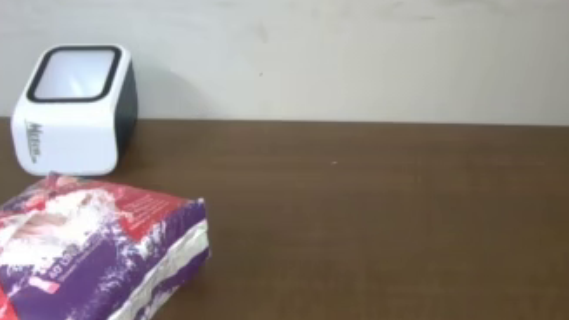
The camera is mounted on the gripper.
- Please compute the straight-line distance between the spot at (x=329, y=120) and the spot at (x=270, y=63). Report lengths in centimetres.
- Straight-line distance, the spot at (x=329, y=120) to the spot at (x=270, y=63): 9.0 cm.
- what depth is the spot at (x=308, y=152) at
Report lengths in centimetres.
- The spot at (x=308, y=152) appears at a camera distance of 56.2 cm.
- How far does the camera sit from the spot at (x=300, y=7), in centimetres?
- From the viewpoint of this photo, the spot at (x=300, y=7) is 57.3 cm away.
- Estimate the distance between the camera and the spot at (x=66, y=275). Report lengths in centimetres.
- From the viewpoint of this photo, the spot at (x=66, y=275) is 30.2 cm away.
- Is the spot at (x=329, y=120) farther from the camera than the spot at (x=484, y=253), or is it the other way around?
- Between the spot at (x=329, y=120) and the spot at (x=484, y=253), the one lying at greater depth is the spot at (x=329, y=120).
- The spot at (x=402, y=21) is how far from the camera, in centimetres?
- The camera is separated from the spot at (x=402, y=21) by 56.6 cm.
